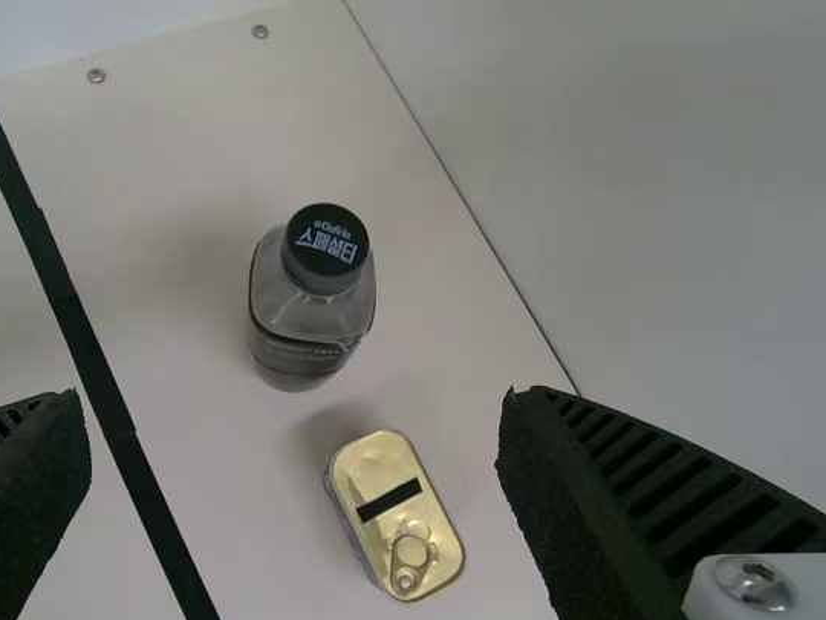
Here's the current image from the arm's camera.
Checking the bottle at (311, 279) against the can at (399, 528), the farther from the camera turns out to be the can.
Measured along its longest side, the can at (399, 528) is about 99 millimeters.
For the bottle at (311, 279), the width is 65 millimeters.
For the can at (399, 528), the width is 60 millimeters.
